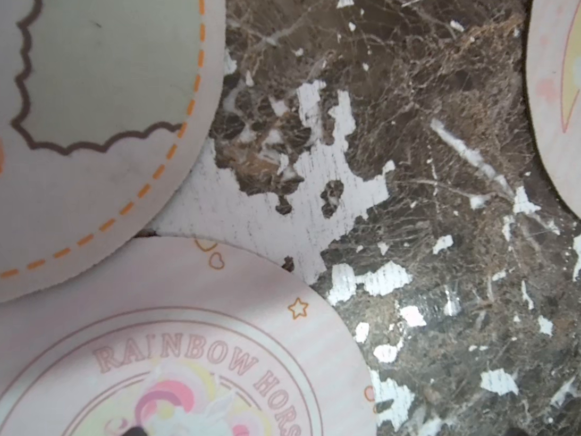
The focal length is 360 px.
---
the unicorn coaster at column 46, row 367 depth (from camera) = 0.131 meters
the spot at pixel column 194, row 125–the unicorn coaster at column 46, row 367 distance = 0.094 meters
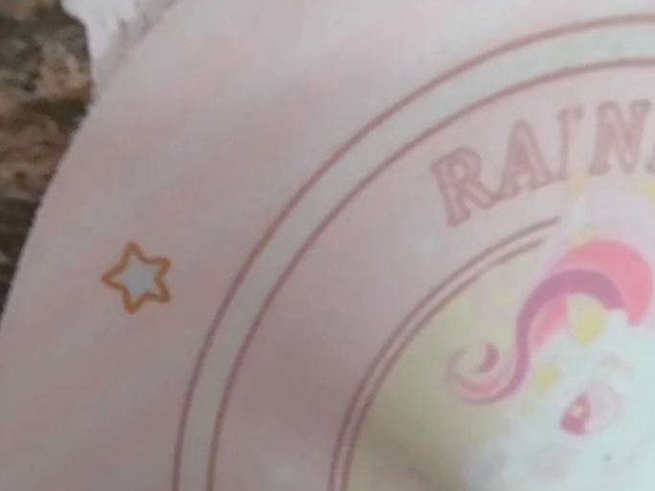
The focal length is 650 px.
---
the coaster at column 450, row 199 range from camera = 0.088 meters
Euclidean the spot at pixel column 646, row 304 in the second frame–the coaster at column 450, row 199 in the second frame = 0.037 meters
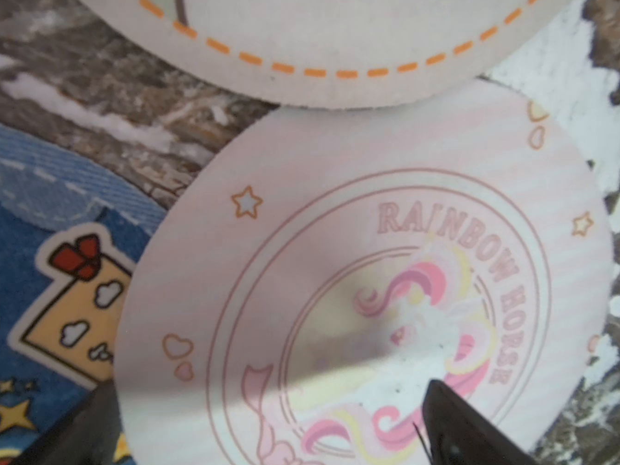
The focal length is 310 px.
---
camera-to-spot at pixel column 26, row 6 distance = 0.058 meters
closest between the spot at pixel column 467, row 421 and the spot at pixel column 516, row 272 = the spot at pixel column 467, row 421
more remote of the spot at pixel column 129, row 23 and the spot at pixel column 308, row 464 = the spot at pixel column 308, row 464
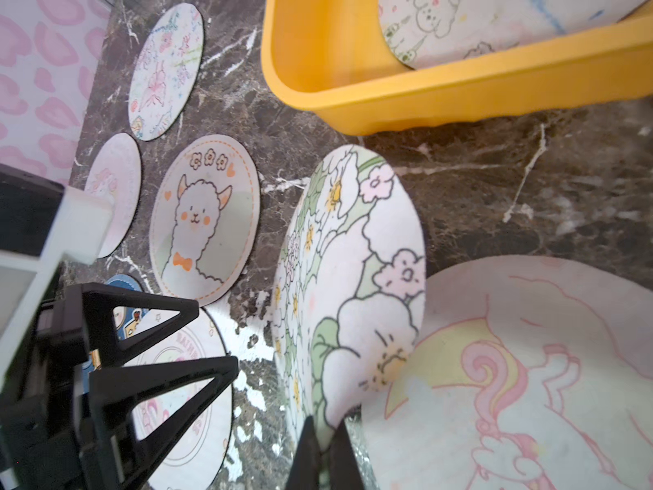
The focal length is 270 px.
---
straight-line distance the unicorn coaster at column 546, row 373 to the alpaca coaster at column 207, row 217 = 0.293 meters
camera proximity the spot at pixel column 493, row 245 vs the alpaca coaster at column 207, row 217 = the spot at pixel column 493, row 245
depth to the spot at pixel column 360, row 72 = 0.210 meters
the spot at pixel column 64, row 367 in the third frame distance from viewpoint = 0.084 meters
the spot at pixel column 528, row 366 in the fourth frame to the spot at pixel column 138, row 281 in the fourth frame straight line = 0.398 meters
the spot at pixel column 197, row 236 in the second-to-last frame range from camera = 0.083 meters
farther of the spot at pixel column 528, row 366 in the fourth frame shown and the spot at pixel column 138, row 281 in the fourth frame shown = the spot at pixel column 138, row 281 in the fourth frame shown
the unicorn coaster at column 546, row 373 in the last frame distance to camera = 0.144 meters
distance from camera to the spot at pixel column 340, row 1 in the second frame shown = 0.077 meters
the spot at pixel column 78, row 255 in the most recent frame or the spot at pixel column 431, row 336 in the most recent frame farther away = the spot at pixel column 431, row 336 in the most recent frame
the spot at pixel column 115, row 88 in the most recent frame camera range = 0.450 meters
